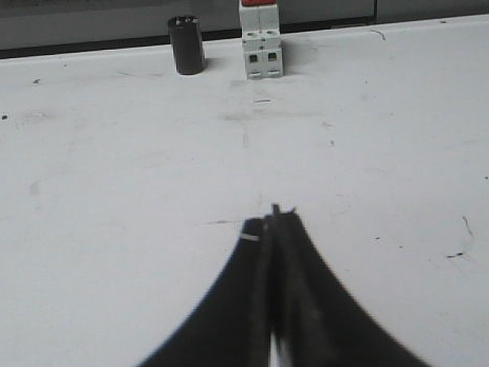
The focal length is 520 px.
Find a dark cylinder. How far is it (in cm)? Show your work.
Position in the image: (186, 46)
Edge pixels: (182, 16), (192, 74)
Span in the image = sqrt((192 - 182)^2 + (74 - 16)^2) = 59 px
Physical span ≈ 5.6 cm
Distance = focal length * physical span / span in the image = 520 * 5.6 / 59 = 49.4 cm
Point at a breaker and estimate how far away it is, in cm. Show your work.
Position in the image: (262, 34)
Edge pixels: (240, 35), (279, 31)
Span in the image = sqrt((279 - 240)^2 + (35 - 31)^2) = 39 px
Physical span ≈ 3.5 cm
Distance = focal length * physical span / span in the image = 520 * 3.5 / 39 = 46.7 cm
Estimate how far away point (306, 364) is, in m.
0.06
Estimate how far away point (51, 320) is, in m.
0.29
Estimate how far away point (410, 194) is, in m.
0.34
